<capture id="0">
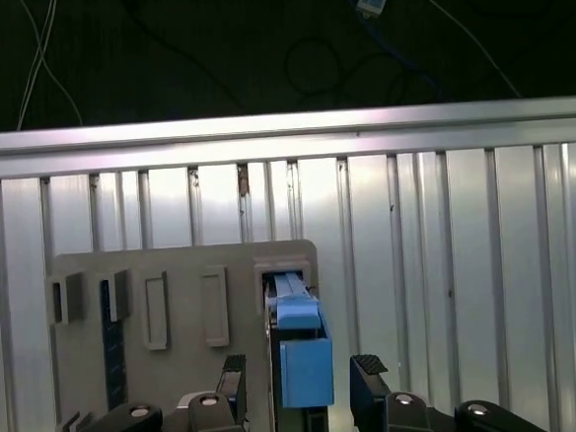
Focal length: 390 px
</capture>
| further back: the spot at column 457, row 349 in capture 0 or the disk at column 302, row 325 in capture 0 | The spot at column 457, row 349 in capture 0. |
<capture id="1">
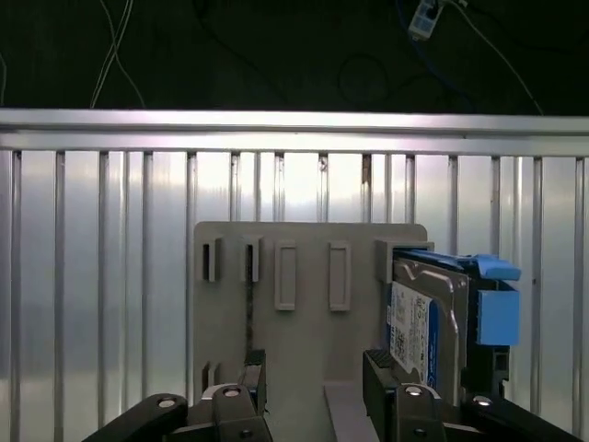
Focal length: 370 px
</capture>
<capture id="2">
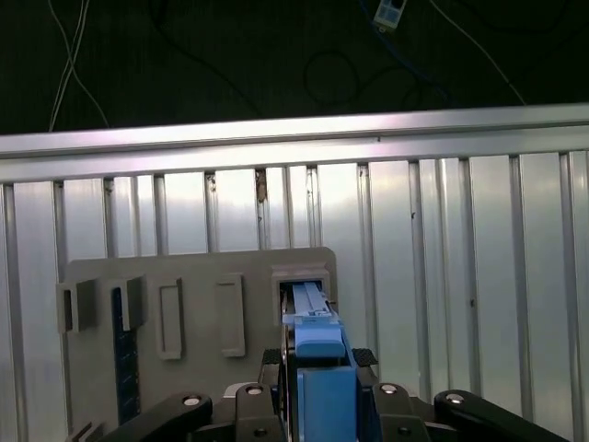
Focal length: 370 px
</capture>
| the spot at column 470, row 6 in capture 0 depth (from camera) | 1180 mm. |
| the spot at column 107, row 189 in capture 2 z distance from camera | 288 mm. |
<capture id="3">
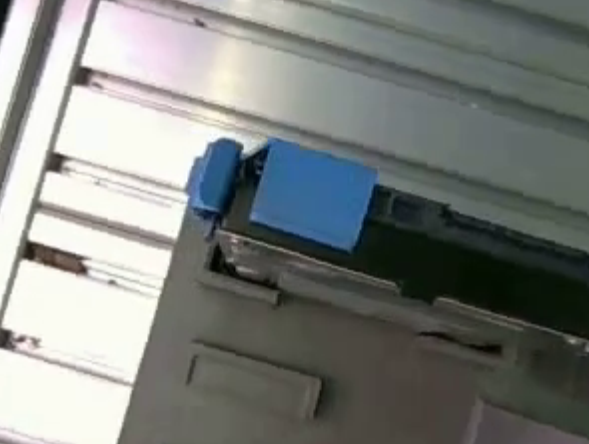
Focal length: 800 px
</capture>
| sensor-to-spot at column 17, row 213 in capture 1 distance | 329 mm. |
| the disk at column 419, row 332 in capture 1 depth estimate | 234 mm. |
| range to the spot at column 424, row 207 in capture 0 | 318 mm. |
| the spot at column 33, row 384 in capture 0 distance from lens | 303 mm. |
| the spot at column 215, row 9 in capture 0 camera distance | 1146 mm. |
